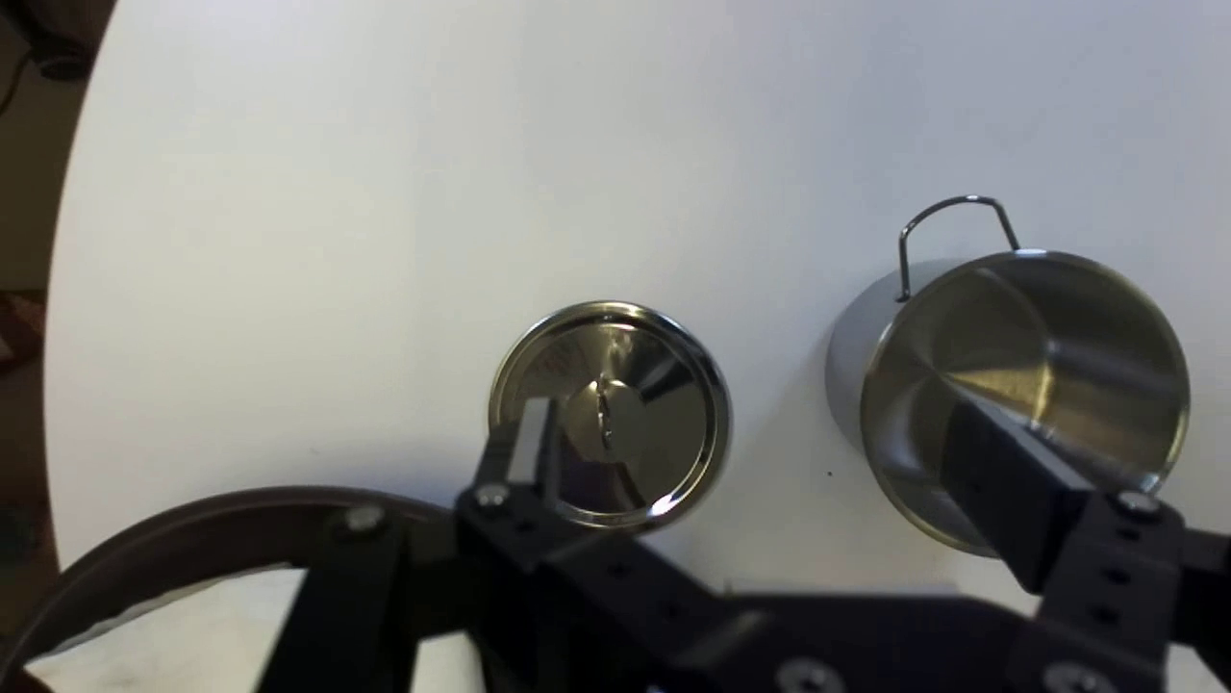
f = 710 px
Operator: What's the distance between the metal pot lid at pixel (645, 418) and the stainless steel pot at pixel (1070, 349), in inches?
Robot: 6.1
